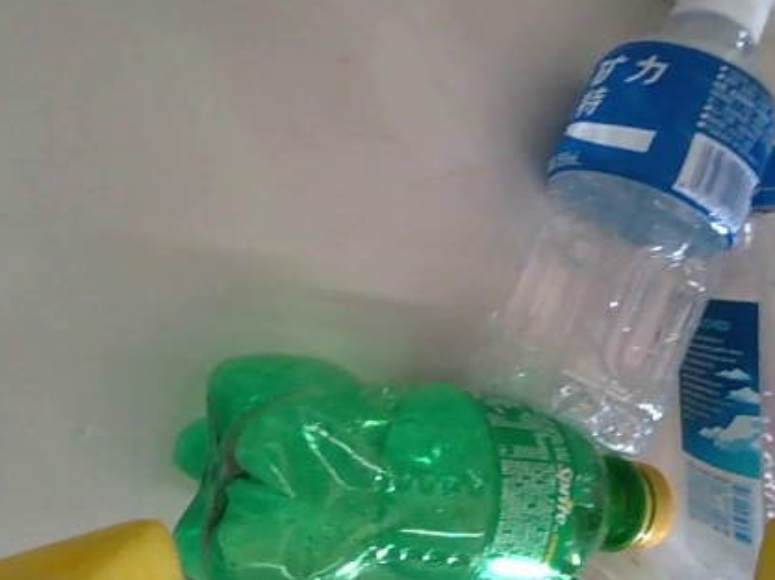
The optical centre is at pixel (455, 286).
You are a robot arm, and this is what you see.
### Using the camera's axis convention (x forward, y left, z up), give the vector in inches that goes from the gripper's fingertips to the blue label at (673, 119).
(4.5, -2.4, 3.3)

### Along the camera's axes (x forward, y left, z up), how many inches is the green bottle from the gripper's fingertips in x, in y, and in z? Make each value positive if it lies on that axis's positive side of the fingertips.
(3.3, 0.2, -0.6)

